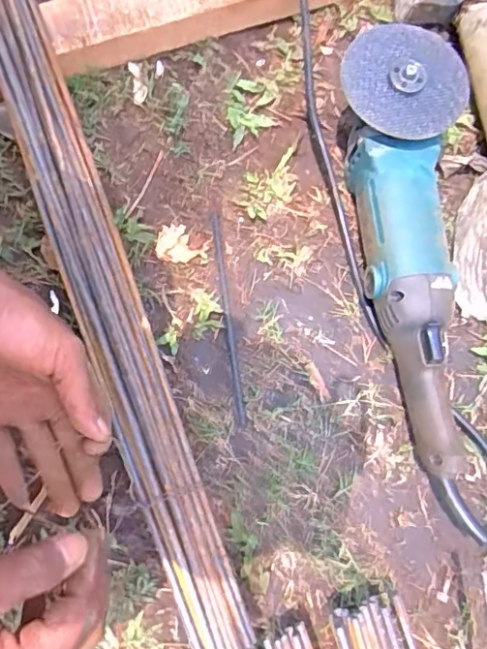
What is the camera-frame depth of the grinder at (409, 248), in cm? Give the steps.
Edge pixels: (421, 27), (421, 464)
Actual size parallel to the image plane ≈ 34.5 cm
Apparent size = 464 - 27 = 437 px
Focal length ≈ 550 px
Depth = focal length × actual size / apparent size = 550 × 34.5 / 437 = 43.4 cm
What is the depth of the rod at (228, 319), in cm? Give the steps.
Edge pixels: (214, 211), (243, 426)
Actual size parallel to the image plane ≈ 18.3 cm
Apparent size = √((243 - 214)² + (426 - 211)²) = 217 px
Depth = focal length × actual size / apparent size = 550 × 18.3 / 217 = 46.4 cm
